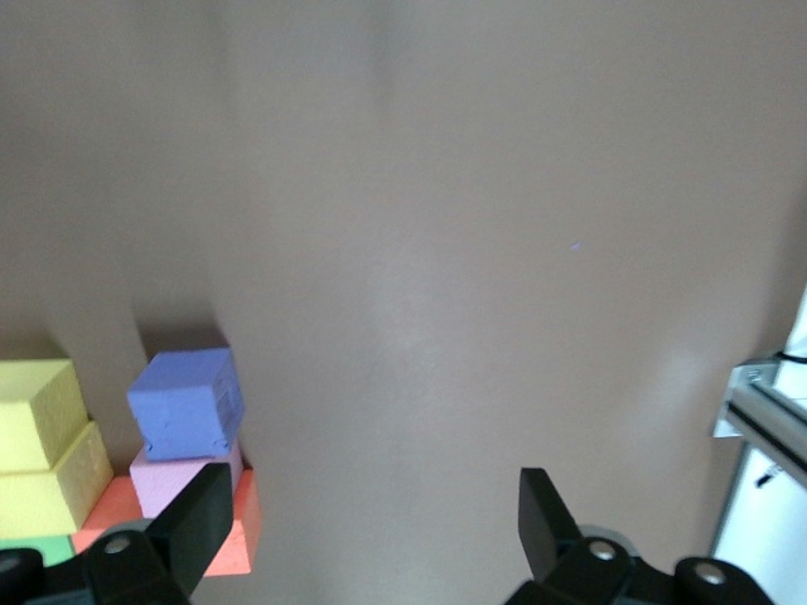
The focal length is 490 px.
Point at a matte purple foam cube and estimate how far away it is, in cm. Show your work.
Position in the image: (185, 402)
Edge pixels: (131, 409), (242, 400)
Span in the image = √((242 - 131)² + (409 - 400)²) = 111 px
Real span ≈ 8.2 cm
Distance from the camera = focal length × real span / span in the image = 490 × 8.2 / 111 = 36.2 cm
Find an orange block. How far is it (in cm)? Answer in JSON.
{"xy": [233, 560], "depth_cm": 38.9}
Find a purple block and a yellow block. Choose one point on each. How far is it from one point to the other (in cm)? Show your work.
Purple block: at (158, 482), depth ≈ 36.0 cm
Yellow block: at (43, 412), depth ≈ 34.7 cm
Gap across the image ≈ 9.3 cm
Depth gap = 36.0 - 34.7 = 1.3 cm
Distance = √(gap across the image² + depth gap²) = √(9.3² + 1.3²) = 9.4 cm
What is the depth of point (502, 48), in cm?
32.8
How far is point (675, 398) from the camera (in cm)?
45.9
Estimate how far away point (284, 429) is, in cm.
42.7
